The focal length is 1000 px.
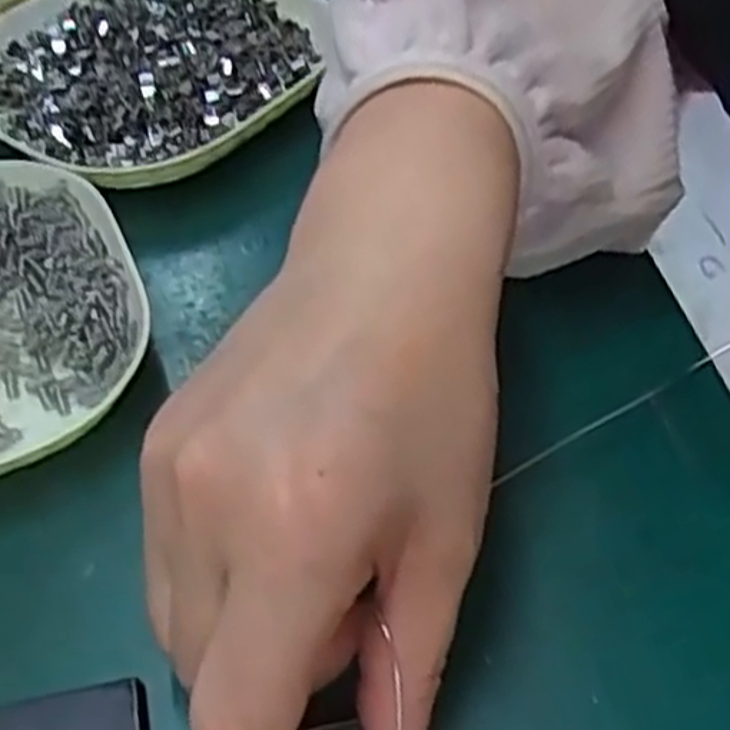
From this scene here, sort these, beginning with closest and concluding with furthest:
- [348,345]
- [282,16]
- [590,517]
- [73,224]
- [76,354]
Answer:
[348,345]
[590,517]
[76,354]
[73,224]
[282,16]

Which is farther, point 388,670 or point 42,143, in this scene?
point 42,143

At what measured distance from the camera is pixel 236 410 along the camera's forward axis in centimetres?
20.1

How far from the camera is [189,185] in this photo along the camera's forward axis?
0.373 m

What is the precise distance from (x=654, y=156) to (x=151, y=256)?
0.169m

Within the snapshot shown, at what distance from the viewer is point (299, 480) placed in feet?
0.616

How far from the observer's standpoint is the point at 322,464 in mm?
191

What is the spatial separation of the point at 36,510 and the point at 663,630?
0.573 ft

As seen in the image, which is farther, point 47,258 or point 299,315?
point 47,258

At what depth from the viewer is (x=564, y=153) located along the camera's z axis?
0.928ft

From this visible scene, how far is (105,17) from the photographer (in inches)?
16.93

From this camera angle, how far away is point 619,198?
0.298 metres

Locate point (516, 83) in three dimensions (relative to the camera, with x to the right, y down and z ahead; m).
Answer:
(0.039, -0.074, 0.273)

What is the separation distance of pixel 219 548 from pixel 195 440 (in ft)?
0.078

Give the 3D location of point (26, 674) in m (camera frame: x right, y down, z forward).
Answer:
(-0.087, 0.079, 0.246)

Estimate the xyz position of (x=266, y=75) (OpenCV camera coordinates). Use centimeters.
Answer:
(-3.9, -11.3, 39.9)

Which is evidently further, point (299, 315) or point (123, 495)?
point (123, 495)

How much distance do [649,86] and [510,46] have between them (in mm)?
48

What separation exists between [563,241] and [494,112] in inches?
2.11

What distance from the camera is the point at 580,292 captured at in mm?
322

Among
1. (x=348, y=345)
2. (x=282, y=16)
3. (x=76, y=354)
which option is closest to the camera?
(x=348, y=345)

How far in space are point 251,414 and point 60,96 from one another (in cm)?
26.0

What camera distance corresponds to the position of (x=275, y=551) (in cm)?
18.4
